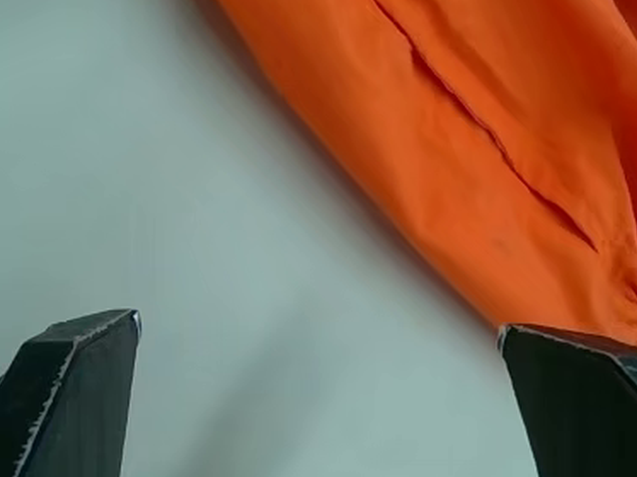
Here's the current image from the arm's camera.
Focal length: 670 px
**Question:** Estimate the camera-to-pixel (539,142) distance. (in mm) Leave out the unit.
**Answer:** 213

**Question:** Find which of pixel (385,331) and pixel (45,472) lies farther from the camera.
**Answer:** pixel (385,331)

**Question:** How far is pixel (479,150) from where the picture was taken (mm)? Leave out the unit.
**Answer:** 193

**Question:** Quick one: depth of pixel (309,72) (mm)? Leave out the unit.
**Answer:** 162

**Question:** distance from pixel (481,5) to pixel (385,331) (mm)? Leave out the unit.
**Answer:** 97

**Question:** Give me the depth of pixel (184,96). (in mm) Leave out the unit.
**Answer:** 152

